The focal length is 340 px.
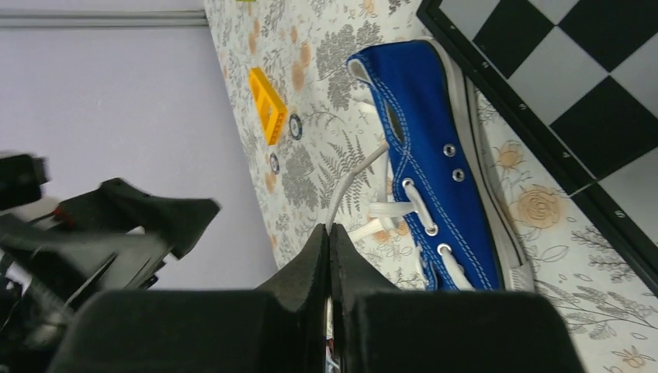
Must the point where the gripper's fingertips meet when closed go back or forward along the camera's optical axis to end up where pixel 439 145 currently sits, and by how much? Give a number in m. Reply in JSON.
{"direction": "forward", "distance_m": 0.067}

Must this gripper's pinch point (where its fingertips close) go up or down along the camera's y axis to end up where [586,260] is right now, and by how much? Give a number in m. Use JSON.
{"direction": "down", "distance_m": 0.024}

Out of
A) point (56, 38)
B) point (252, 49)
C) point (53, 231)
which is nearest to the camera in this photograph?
point (53, 231)

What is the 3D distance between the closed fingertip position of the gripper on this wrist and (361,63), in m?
0.121

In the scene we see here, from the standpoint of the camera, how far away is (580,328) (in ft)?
0.694

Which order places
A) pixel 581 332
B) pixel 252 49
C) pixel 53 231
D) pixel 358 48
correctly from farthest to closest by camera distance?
pixel 252 49 → pixel 358 48 → pixel 53 231 → pixel 581 332

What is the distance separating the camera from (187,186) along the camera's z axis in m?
0.827

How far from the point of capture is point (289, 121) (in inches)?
20.93

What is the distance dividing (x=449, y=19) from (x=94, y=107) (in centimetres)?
82.9

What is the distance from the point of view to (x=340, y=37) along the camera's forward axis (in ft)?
1.183

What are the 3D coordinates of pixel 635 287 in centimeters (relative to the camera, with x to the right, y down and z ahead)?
(16.6, 5.3, 18.1)

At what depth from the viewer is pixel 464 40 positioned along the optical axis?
21.2 cm

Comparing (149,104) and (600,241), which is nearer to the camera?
(600,241)

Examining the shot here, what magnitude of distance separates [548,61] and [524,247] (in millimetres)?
124

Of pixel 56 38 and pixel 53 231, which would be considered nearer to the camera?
pixel 53 231

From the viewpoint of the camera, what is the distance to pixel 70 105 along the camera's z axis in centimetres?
74.1

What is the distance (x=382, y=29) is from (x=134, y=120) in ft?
2.348

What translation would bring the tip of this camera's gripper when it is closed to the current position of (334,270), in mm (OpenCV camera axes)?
(2, 4, -53)

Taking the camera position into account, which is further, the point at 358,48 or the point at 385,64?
the point at 358,48

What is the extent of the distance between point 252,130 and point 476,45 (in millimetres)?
564

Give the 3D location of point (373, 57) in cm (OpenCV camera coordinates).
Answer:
(2.7, -8.6, 21.9)

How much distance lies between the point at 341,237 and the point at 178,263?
0.781 meters

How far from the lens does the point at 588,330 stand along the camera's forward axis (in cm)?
20.8

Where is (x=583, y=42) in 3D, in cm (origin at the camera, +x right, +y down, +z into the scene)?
(12.0, -7.0, 15.8)

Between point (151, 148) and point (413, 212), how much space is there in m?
0.760

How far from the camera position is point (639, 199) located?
15.4 cm

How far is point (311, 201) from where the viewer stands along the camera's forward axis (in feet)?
1.741
